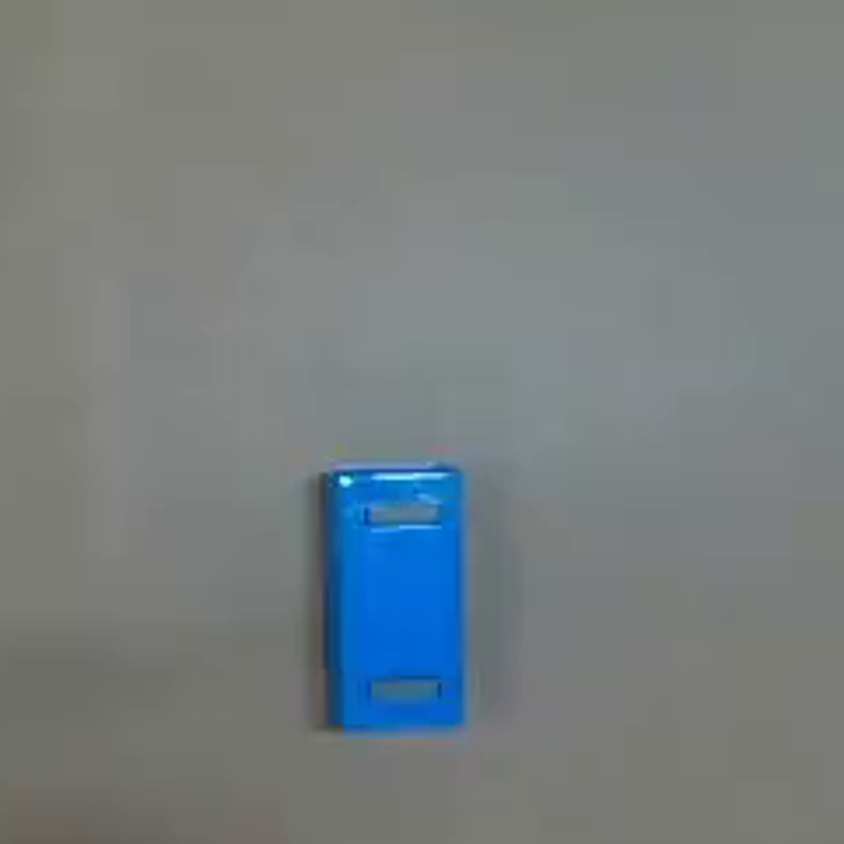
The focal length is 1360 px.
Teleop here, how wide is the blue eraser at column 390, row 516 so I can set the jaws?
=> 54 millimeters
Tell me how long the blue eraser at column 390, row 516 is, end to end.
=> 108 millimeters
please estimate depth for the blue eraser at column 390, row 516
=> 552 millimeters
